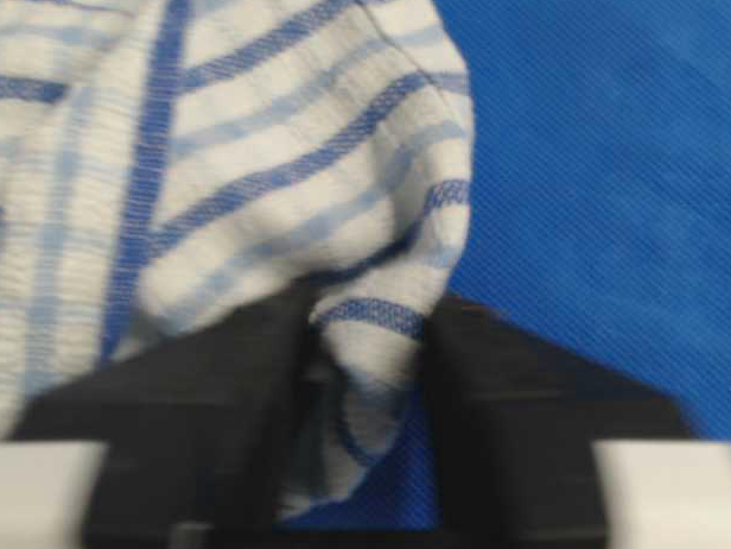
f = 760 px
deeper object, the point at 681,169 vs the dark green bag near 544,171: No dark green bag in view
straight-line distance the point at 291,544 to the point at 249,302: 5.9cm
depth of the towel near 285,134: 14.0cm
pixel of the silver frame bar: Silver frame bar not visible
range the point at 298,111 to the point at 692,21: 9.2cm
